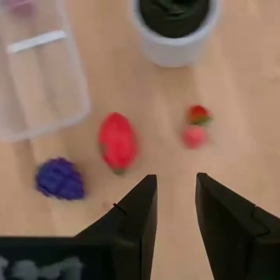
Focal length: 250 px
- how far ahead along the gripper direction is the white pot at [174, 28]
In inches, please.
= 7.6
